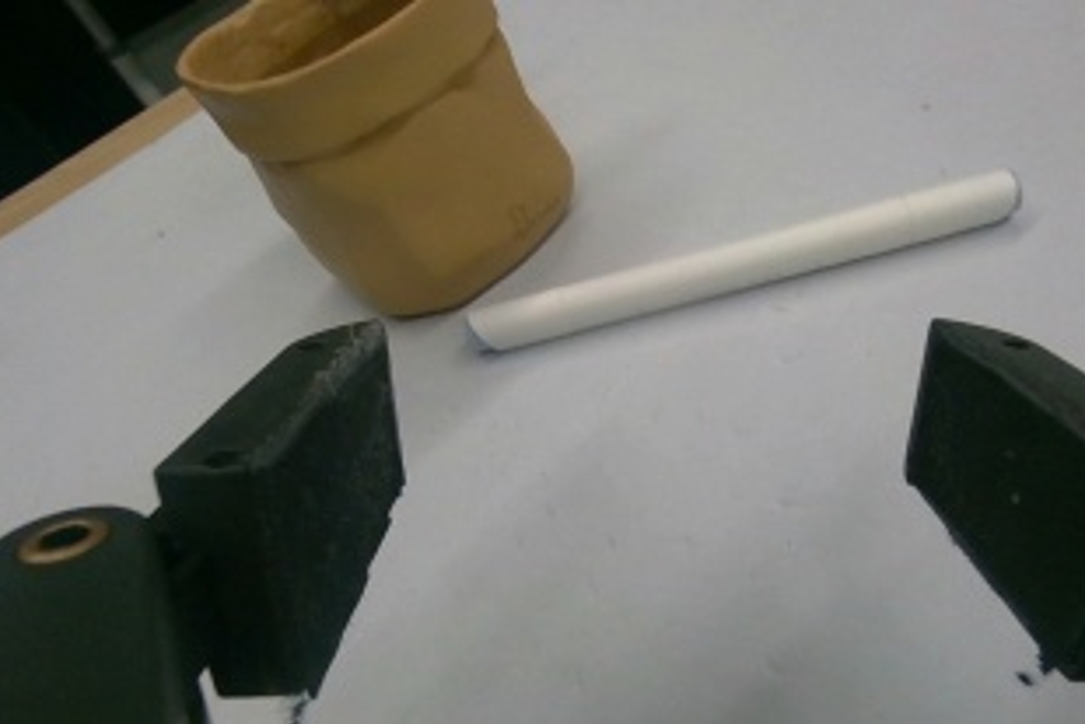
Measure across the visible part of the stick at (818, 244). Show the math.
Actual span ≈ 13.9 cm
Opposite edges: (478, 335), (1019, 191)
Apparent span = √((1019 - 478)² + (335 - 191)²) = 560 px
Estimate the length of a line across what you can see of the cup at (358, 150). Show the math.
Actual span ≈ 7.3 cm
Opposite edges: (277, 212), (504, 42)
Apparent span = √((504 - 277)² + (212 - 42)²) = 284 px
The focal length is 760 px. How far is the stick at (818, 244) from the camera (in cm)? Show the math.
Distance from the camera = focal length · actual span / apparent span = 760 · 13.9 / 560 = 18.9 cm
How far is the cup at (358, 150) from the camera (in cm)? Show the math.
Distance from the camera = focal length · actual span / apparent span = 760 · 7.3 / 284 = 19.5 cm
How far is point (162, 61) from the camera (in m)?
1.405
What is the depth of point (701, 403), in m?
0.178
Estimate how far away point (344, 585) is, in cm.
8.9
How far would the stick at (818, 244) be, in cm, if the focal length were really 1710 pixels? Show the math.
Distance from the camera = focal length · actual span / apparent span = 1710 · 13.9 / 560 = 42.4 cm
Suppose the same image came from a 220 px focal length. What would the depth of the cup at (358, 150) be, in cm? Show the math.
Distance from the camera = focal length · actual span / apparent span = 220 · 7.3 / 284 = 5.7 cm
